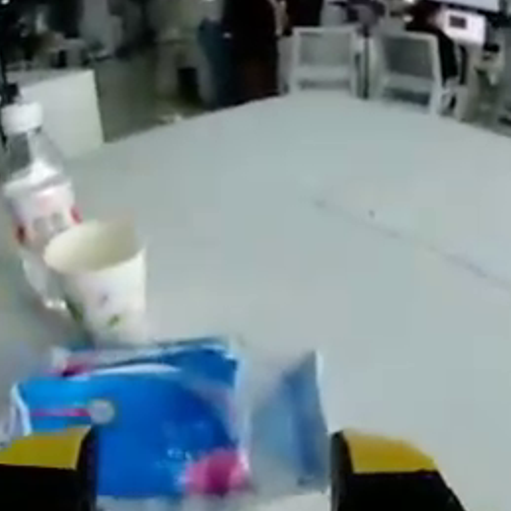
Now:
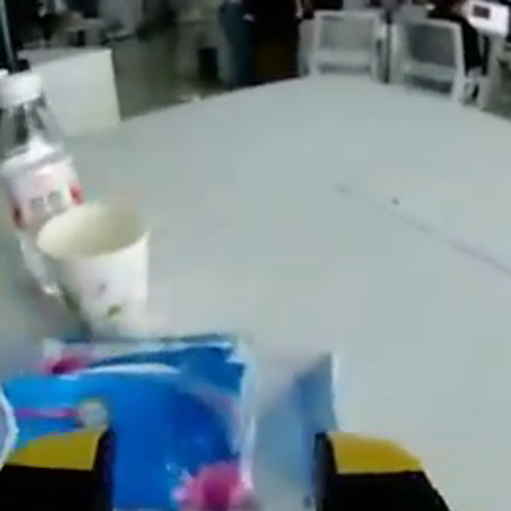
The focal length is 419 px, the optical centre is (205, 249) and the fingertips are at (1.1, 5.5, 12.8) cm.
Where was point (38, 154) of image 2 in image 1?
[40, 177]
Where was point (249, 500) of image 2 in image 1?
[247, 480]
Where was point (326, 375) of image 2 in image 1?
[311, 372]
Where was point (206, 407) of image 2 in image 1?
[203, 402]
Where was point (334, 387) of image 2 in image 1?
[318, 382]
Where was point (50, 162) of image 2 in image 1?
[52, 184]
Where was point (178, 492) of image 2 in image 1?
[182, 476]
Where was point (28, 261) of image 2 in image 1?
[31, 278]
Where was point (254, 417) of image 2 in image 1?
[248, 410]
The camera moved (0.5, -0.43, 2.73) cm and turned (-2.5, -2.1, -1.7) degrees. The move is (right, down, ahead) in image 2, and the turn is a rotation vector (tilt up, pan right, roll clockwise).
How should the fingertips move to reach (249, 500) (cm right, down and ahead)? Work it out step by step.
In image 1: (247, 480)
Lens distortion: too large to triangulate
Depth ≈ 17.2 cm
Right of the camera ≈ 2.1 cm
Down from the camera ≈ 11.9 cm
From the fingertips = (right, down, depth) - fingertips = (2.1, 11.9, 17.2) - (1.1, 5.5, 12.8) = (1.0, 6.4, 4.4) cm
Is that point where the fingertips would close? no
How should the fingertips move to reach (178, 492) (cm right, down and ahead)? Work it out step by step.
In image 1: (182, 476)
Lens distortion: large, but it mostly cancels out here
Corrected for the turn = (182, 476) rotated by (2.5, 2.1, 1.7) degrees = (191, 452)
Shift in y = 452 - 492 = -40 px
Pixels from centre = 452 - 249 = 203 px
Depth = (focal length · move down - pixels from centre · move ahead) / shift = (419 · (-0.43) - 203 · 2.73) / (-40) = (-180.17 - 554.19) / (-40) = -734.36 / (-40) = 18.4 cm
Right of the camera ≈ -1.4 cm
Down from the camera ≈ 12.2 cm
From the fingertips = (right, down, depth) - fingertips = (-1.4, 12.2, 18.4) - (1.1, 5.5, 12.8) = (-2.5, 6.7, 5.6) cm
Is that point where the fingertips would close? no
